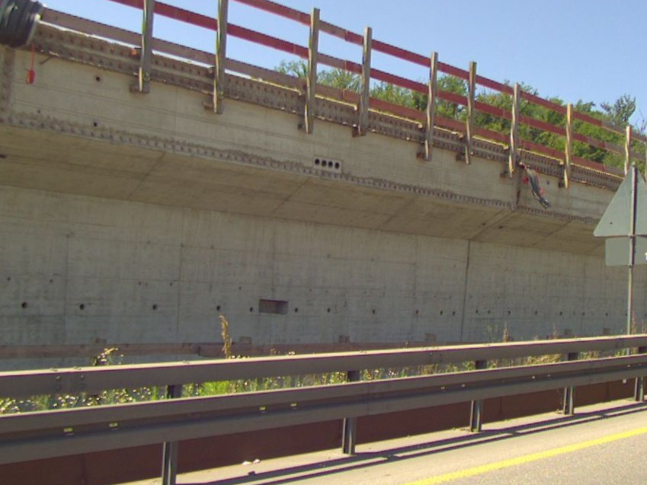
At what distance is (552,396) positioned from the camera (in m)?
10.8

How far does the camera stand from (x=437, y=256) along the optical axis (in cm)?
1497

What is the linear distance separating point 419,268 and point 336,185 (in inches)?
136

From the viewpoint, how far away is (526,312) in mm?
17092

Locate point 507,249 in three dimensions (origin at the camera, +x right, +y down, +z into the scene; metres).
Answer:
(4.00, 0.16, 16.60)

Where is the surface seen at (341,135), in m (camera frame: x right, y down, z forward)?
(0.27, -1.58, 11.76)

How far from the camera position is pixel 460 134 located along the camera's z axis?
1374 centimetres

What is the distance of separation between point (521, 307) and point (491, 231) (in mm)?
2245

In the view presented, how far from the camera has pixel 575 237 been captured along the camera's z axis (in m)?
17.7

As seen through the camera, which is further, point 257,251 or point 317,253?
point 317,253

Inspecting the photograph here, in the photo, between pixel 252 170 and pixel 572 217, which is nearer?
pixel 252 170

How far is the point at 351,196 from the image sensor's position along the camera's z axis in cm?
1240

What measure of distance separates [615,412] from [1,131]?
8.19 metres

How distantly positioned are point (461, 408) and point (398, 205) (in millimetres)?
4621

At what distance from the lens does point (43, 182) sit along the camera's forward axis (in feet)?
31.2

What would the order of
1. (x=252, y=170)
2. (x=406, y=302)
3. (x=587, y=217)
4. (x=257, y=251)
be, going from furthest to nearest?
(x=587, y=217)
(x=406, y=302)
(x=257, y=251)
(x=252, y=170)

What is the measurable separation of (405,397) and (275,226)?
18.2 ft

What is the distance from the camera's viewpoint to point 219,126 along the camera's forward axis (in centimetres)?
1024

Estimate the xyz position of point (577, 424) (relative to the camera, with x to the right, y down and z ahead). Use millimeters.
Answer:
(2944, 2042, 8803)

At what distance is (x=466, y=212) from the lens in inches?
568

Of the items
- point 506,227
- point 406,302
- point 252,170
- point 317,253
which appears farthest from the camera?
point 506,227

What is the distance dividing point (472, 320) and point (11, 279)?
9514 millimetres

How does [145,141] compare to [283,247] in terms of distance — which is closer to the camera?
[145,141]
